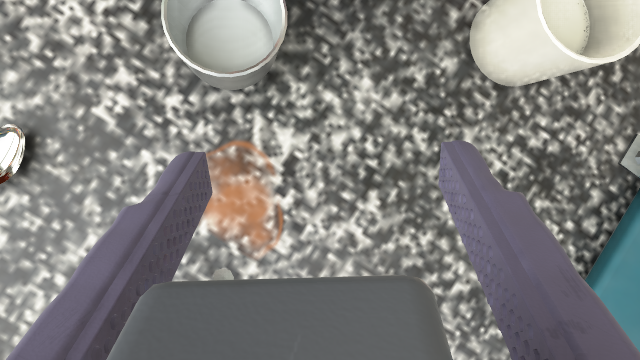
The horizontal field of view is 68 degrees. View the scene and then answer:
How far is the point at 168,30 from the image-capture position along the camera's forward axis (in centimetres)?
27.1

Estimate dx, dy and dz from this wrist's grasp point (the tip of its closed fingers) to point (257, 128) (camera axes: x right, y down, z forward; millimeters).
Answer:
(-46, -32, 170)

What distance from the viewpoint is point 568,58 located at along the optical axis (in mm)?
277

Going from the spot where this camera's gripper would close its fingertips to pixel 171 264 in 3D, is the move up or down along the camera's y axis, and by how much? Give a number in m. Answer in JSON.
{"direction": "down", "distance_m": 0.027}

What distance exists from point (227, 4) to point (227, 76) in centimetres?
8.3

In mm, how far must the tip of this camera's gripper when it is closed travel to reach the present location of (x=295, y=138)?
177

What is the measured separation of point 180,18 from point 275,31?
61 millimetres

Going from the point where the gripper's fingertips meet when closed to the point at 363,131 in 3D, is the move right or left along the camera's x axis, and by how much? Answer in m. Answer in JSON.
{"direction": "right", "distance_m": 0.031}

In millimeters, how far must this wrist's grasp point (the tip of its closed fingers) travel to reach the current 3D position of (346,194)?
181

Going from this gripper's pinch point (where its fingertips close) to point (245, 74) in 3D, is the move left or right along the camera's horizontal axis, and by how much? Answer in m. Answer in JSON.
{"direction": "left", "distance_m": 0.045}

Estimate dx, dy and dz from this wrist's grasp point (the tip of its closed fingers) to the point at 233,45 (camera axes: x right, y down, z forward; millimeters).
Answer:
(-61, -89, 163)

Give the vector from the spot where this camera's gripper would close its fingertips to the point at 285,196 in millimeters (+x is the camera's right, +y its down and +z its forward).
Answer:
(-26, 16, 173)

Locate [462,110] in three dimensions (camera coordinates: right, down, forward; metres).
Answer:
(0.107, -0.052, 0.360)

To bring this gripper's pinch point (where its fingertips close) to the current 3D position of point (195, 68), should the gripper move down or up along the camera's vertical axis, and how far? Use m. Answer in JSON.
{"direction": "up", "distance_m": 0.060}

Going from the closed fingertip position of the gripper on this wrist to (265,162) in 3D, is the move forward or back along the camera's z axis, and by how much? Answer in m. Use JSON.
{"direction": "forward", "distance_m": 0.171}

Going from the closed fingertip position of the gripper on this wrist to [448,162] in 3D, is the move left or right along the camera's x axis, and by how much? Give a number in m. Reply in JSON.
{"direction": "right", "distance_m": 0.040}

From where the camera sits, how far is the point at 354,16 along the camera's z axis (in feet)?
1.139

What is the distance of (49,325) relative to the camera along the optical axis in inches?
3.61

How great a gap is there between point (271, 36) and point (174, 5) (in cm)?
7.3

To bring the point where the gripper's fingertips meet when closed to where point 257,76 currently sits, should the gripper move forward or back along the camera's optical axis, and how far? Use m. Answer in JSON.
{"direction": "forward", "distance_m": 0.140}
